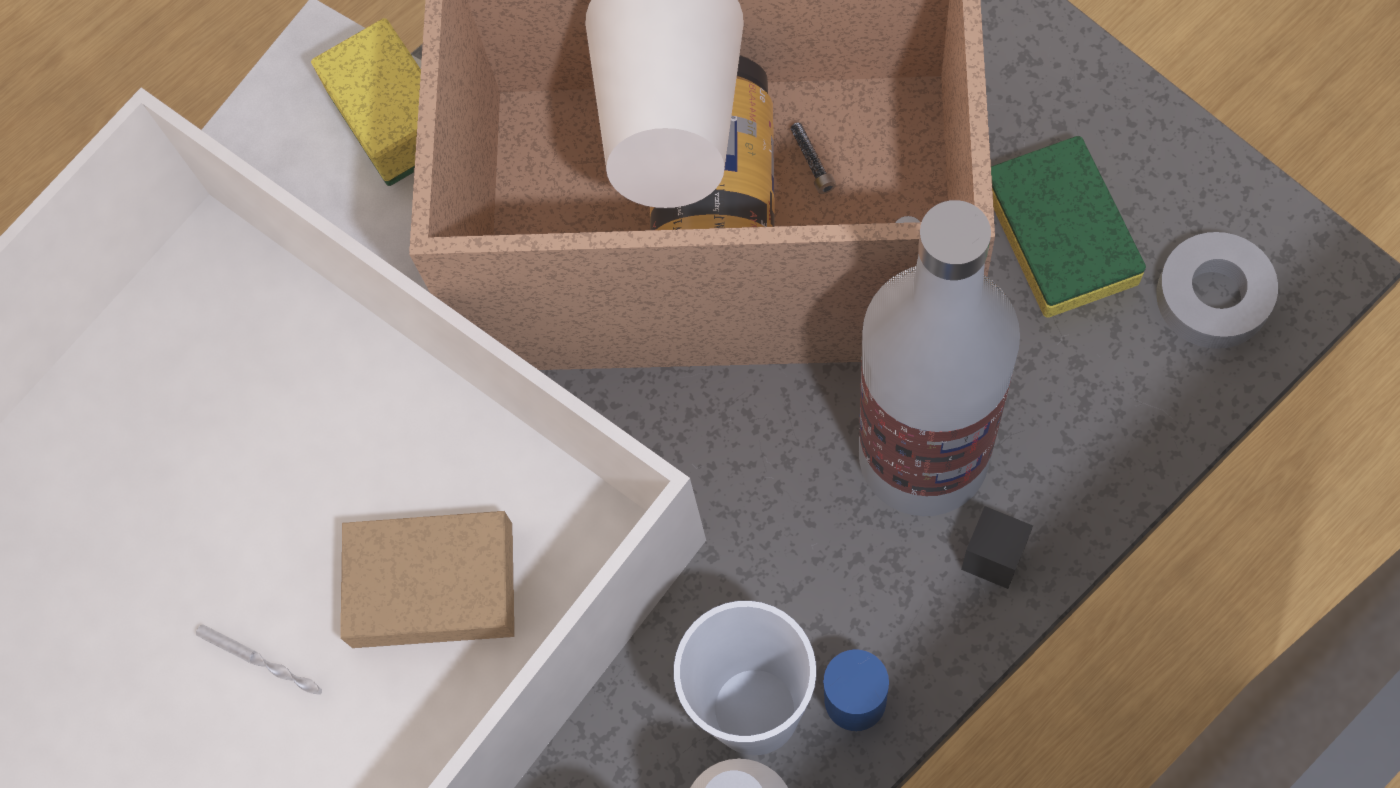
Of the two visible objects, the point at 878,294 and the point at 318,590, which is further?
the point at 318,590

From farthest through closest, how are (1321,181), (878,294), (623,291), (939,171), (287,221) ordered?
1. (1321,181)
2. (939,171)
3. (287,221)
4. (623,291)
5. (878,294)

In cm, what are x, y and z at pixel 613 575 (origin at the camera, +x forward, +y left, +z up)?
(89.9, 4.4, -9.2)

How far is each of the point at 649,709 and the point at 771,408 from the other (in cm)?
19.2

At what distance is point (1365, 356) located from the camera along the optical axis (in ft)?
6.45

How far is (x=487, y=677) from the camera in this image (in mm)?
1004

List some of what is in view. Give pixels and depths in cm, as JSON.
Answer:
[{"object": "bolt", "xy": [813, 160], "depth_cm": 109.2}]

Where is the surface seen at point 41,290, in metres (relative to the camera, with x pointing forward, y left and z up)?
(1.039, 0.387, 0.061)

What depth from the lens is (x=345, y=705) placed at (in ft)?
3.30

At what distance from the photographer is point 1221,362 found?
3.413 ft

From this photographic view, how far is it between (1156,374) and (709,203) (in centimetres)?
28.2

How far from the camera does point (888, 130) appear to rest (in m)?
1.11

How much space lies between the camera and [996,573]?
0.98m

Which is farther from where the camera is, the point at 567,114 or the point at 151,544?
the point at 567,114

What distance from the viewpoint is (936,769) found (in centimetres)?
184.4

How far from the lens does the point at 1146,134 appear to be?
1095mm

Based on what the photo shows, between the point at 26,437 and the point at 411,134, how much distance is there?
298mm

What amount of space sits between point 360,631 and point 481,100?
0.33 meters
